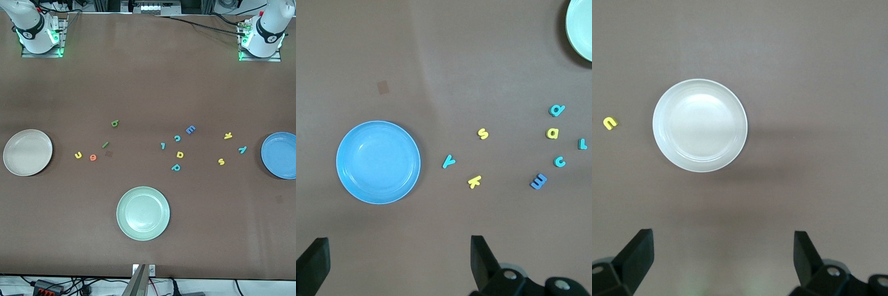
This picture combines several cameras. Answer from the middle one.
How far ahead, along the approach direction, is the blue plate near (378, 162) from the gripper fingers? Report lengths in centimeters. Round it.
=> 42 cm
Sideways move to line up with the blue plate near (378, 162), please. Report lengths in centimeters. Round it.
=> Left 8 cm
